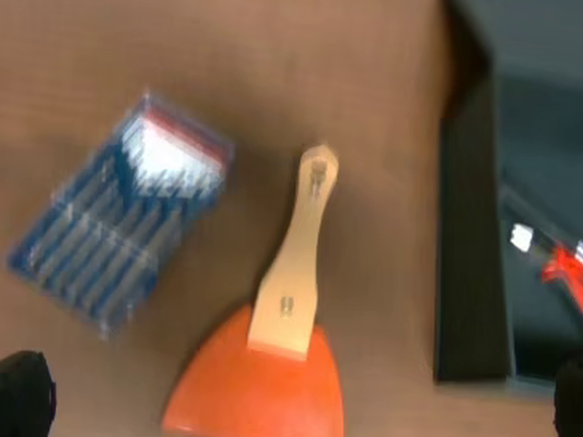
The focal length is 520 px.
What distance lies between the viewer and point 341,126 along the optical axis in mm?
357

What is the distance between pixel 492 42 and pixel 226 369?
24.5cm

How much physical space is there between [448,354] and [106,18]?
314mm

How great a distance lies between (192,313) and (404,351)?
0.127 meters

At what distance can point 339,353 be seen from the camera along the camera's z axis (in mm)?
304

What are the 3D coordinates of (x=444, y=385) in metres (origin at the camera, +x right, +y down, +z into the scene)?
(0.088, 0.096, 0.297)

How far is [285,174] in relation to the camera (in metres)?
0.338

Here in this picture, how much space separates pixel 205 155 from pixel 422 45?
19.2cm

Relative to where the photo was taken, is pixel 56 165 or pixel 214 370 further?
pixel 56 165

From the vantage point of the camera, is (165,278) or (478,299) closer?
(478,299)

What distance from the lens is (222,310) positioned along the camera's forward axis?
0.303m

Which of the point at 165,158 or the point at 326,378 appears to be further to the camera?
the point at 165,158

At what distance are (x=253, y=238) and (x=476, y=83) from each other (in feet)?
0.555

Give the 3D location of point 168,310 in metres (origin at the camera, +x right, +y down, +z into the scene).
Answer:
(-0.070, 0.052, 0.298)

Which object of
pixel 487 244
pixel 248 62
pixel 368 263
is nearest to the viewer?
pixel 487 244

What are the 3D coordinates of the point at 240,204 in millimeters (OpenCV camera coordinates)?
(-32, -9, 326)

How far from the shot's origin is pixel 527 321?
0.325 meters

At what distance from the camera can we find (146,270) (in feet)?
0.971

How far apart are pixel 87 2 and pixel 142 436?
286mm

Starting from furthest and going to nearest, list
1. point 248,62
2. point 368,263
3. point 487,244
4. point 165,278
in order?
point 248,62, point 368,263, point 165,278, point 487,244

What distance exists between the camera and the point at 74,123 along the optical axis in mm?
328

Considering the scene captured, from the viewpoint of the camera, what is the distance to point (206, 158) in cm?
32.9

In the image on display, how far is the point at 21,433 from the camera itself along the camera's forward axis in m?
0.089
